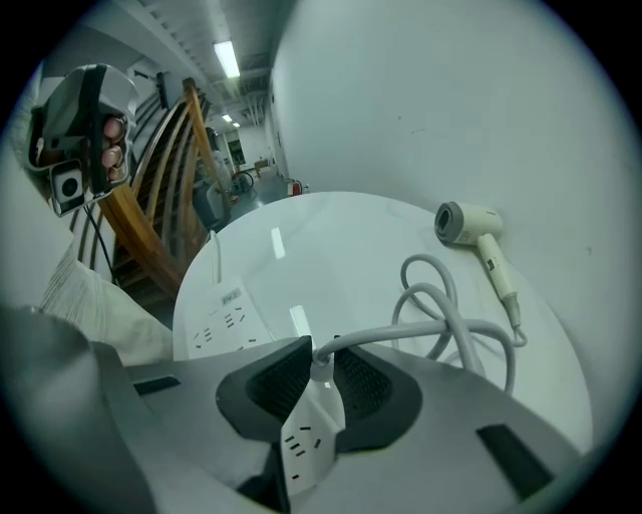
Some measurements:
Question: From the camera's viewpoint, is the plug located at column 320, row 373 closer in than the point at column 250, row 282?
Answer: yes

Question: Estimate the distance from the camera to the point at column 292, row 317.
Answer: 16.4 centimeters

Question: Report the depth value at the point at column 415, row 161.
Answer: 31.9 centimeters

